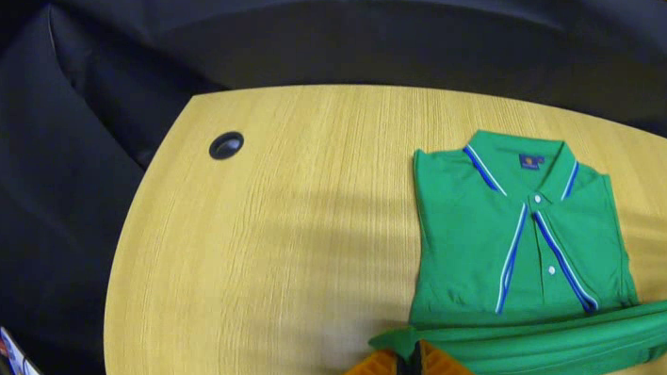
Operator: Checking: how far is point (578, 115) from my camera right now? I need it in cm.
Robot: 38.1 centimetres
Operator: From the camera, how far is point (422, 22)? I need it in cm.
Robot: 33.6 centimetres
Operator: Could you check if point (445, 301) is closer to the camera than 60 centimetres? (Y/N)
Robot: Y
Operator: Compute the depth of point (187, 328) in camera coordinates. I need it in cm.
Robot: 27.6 centimetres
Operator: Which is nearer to the camera, would you say: point (557, 99) or point (556, 217)?
Robot: point (556, 217)
Operator: In three-dimensional space, how far apart are point (556, 217) and point (557, 99)? I need it in cm.
Robot: 27.6 centimetres
Operator: distance from camera to point (416, 141)? I need it in cm.
Robot: 37.0 centimetres
